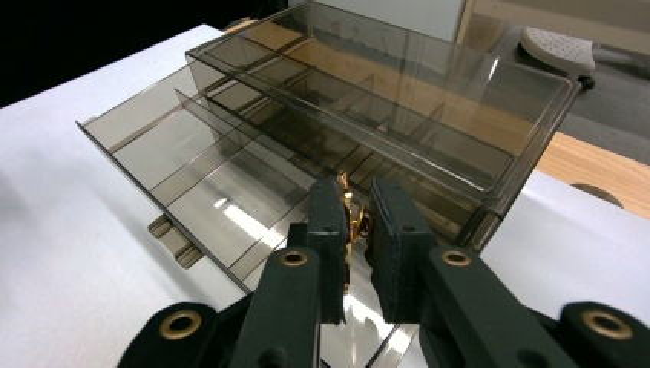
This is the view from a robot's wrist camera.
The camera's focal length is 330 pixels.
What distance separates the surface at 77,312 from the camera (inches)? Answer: It's about 8.7 in away.
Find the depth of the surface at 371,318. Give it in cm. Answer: The surface at 371,318 sits about 21.3 cm away.
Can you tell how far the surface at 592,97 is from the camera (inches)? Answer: Estimated at 54.2 in.
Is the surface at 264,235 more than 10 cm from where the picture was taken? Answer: yep
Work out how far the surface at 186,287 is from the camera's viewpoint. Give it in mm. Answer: The depth is 232 mm.
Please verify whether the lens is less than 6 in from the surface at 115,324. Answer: nope
